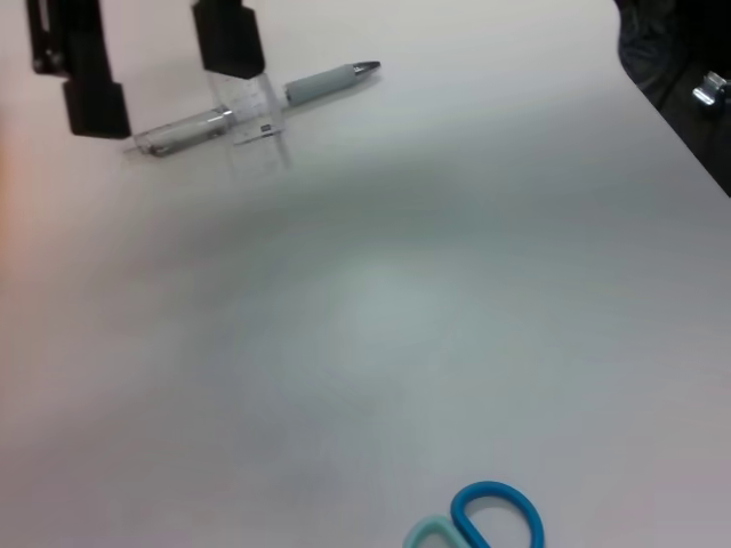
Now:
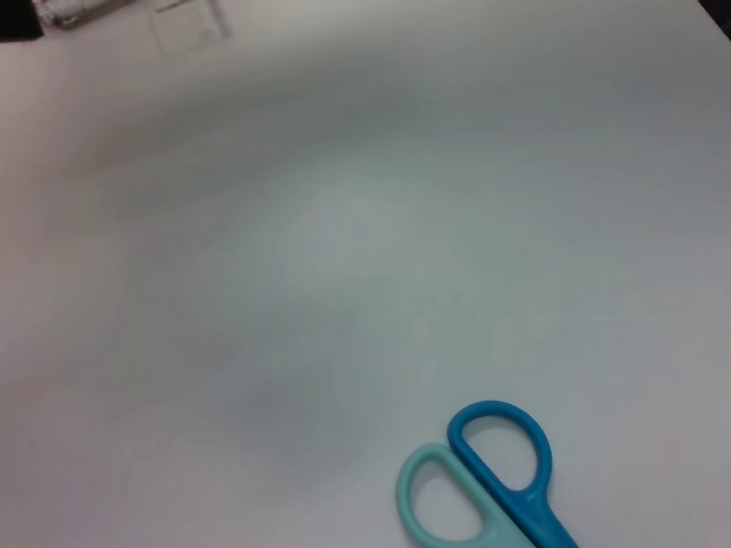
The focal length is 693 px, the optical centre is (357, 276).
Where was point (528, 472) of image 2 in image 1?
out of view
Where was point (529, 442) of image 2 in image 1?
[524, 521]
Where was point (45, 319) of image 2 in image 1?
[114, 387]
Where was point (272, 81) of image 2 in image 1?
[322, 202]
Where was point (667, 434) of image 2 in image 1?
[652, 523]
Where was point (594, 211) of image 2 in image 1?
[592, 322]
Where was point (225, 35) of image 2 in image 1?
[287, 165]
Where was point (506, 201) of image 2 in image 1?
[514, 309]
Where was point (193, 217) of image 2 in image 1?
[246, 309]
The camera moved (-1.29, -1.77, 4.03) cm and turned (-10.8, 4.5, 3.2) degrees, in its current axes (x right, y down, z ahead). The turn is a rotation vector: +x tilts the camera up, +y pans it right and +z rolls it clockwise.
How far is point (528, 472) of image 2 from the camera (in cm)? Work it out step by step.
Same point in image 1: out of view, so can't triangulate
Depth by eye ~ 22.4 cm
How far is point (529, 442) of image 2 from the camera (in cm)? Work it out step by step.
Same point in image 1: (524, 521)
Lens distortion: small
Corrected for the turn = (524, 521) rotated by (10.8, -4.5, -3.2) degrees = (470, 372)
Disparity in y = 372 - 442 = -70 px
Pixels from centre = 372 - 276 = 96 px
Depth = (focal length * move down - pixels from centre * move ahead) / disparity = (693 * (-1.77) - 96 * 4.03) / (-70) = (-1226.61 - 386.88) / (-70) = -1613.49 / (-70) = 23.0 cm
